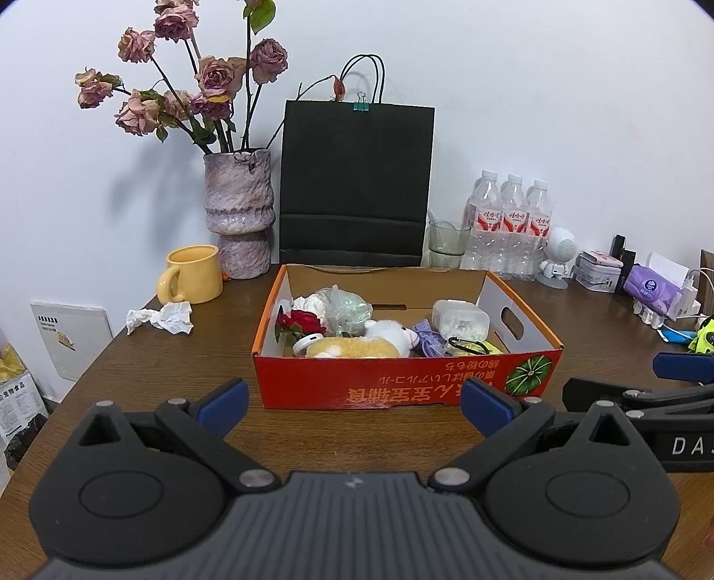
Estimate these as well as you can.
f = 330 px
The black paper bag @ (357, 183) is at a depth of 535 mm.
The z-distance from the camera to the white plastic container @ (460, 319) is 395 mm.
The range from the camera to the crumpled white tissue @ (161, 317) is 442 mm.
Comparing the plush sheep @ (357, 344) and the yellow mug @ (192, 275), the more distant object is the yellow mug.
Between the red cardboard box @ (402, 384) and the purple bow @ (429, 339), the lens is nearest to the red cardboard box.
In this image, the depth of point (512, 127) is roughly 577 mm.
